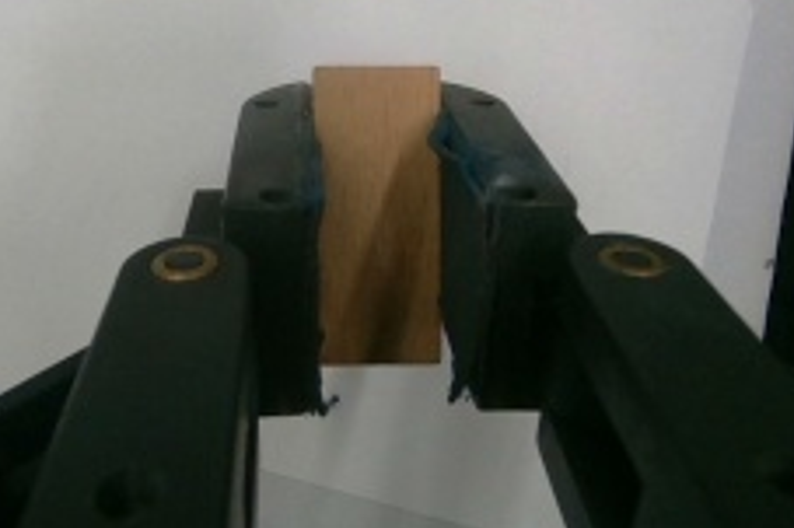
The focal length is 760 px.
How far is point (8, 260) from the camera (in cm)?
13.0
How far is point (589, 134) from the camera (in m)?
0.135
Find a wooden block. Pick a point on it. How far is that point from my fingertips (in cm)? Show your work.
Where the fingertips would meet: pixel (362, 166), depth: about 10.8 cm
Wooden block: pixel (376, 103), depth: about 10.3 cm
Forward = object depth - fingertip depth = 10.3 - 10.8 = -0.5 cm
Right of the fingertips: about 0.2 cm
Down from the fingertips: about -0.8 cm
Distance = sqrt(forward^2 + right^2 + down^2) = sqrt((-0.5)^2 + 0.2^2 + (-0.8)^2) = 1.0 cm
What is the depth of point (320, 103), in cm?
10.3
